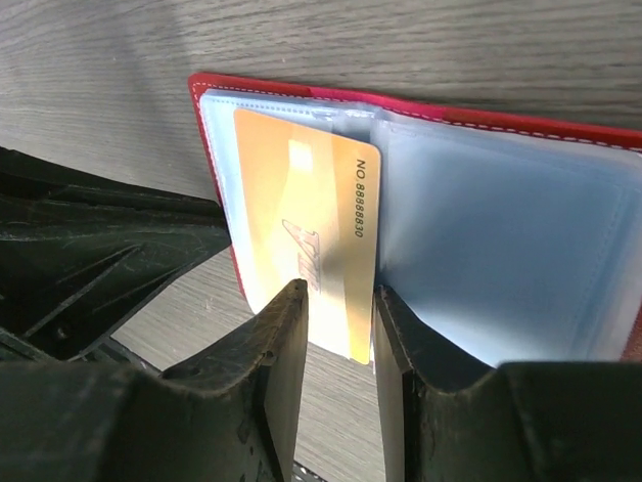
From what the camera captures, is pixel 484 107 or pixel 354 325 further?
pixel 354 325

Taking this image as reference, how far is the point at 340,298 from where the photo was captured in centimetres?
15.5

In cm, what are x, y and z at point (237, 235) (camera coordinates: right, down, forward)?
(-3.3, -0.2, 17.7)

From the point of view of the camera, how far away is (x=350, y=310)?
0.509 feet

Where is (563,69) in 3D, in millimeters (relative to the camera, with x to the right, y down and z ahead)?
(50, -35, 87)

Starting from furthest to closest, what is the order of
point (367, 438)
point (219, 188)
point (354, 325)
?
point (367, 438) > point (219, 188) > point (354, 325)

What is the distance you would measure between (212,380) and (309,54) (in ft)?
0.314

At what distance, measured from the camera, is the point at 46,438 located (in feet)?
0.105

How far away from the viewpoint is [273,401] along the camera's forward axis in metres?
0.081

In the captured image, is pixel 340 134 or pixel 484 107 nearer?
pixel 484 107

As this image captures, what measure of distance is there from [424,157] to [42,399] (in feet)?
0.315

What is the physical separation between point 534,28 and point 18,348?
178 mm

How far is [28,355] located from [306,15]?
0.144 meters

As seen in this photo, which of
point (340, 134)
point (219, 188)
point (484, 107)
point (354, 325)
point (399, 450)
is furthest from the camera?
point (219, 188)

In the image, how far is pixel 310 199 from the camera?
0.464 feet

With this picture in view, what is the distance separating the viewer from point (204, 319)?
0.272 meters

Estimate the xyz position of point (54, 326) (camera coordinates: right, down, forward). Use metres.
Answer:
(-0.098, 0.032, 0.168)

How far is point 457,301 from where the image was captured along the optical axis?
12.4cm

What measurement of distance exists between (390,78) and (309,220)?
0.172ft

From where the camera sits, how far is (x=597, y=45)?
0.082 metres

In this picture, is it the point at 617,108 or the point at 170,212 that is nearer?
the point at 617,108

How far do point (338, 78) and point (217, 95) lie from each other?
4.7cm

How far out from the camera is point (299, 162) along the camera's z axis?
0.137 meters
